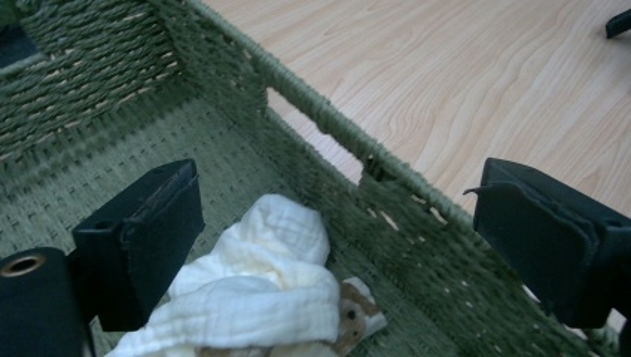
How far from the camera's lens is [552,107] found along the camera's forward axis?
323 mm

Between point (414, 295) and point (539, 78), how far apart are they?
29.0 centimetres

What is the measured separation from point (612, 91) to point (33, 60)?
0.53 meters

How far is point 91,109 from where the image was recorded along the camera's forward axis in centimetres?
28.3

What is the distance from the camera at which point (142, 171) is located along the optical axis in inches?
10.40

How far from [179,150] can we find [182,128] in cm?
2.4

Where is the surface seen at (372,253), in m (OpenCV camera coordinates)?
(0.039, 0.051, 0.219)

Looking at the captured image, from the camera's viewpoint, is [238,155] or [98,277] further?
[238,155]

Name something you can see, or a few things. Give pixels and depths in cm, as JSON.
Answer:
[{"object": "crumpled white cloth", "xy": [256, 286], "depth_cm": 16.1}]

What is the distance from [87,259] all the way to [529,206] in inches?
3.71

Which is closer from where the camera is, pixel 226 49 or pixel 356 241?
pixel 226 49

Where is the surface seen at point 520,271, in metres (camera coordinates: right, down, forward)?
(0.050, 0.023, 0.079)

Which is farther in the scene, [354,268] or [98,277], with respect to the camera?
[354,268]

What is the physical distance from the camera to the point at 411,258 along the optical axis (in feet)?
0.58

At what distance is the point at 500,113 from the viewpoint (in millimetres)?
316

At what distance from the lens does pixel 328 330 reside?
0.16 metres

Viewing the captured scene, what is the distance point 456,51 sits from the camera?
36.4 centimetres

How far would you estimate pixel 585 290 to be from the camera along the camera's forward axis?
0.06 metres
